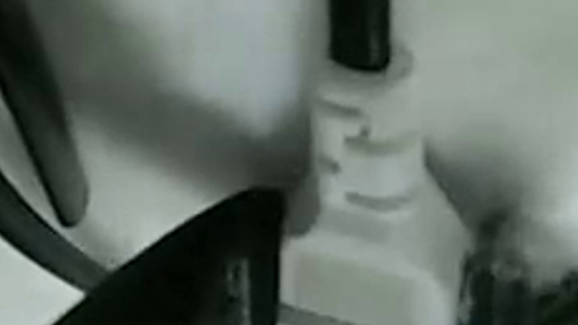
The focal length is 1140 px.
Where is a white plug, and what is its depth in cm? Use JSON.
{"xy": [377, 243], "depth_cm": 11.2}
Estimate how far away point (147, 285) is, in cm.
11.0
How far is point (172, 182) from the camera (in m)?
0.12
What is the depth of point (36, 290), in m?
0.15
